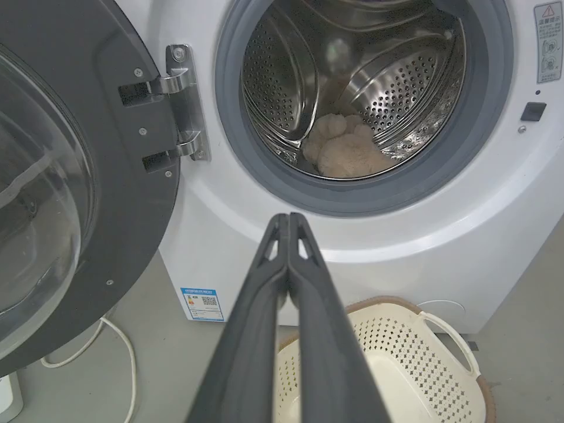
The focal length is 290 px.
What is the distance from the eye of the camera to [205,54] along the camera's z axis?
318 mm

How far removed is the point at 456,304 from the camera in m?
0.505

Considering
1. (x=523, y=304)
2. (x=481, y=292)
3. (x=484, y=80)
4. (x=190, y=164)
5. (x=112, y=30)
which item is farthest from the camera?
(x=523, y=304)

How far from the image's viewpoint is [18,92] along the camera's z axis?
0.733ft

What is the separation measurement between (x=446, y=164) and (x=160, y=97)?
356 mm

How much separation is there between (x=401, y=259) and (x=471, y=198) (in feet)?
0.444

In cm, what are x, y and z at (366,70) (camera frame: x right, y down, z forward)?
(19.3, -32.5, 64.1)

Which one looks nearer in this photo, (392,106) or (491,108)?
(491,108)

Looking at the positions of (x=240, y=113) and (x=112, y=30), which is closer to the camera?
(x=112, y=30)

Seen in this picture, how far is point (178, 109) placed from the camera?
0.349 meters

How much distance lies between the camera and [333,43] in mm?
612

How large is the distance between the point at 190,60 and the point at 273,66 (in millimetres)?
367

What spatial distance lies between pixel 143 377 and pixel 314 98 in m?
0.700

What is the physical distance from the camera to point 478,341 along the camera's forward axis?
0.582 meters

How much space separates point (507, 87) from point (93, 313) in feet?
1.833

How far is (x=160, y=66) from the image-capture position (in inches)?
12.58

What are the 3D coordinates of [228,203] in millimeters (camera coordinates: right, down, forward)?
(-84, -12, 440)

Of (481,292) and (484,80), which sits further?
(481,292)

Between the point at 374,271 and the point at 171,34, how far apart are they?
428mm

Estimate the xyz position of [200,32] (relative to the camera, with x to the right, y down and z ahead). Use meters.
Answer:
(-0.090, -0.193, 0.304)

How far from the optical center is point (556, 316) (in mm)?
611

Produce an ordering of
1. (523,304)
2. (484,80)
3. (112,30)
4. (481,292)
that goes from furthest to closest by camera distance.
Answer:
(523,304), (481,292), (484,80), (112,30)

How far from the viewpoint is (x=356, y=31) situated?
0.593 metres
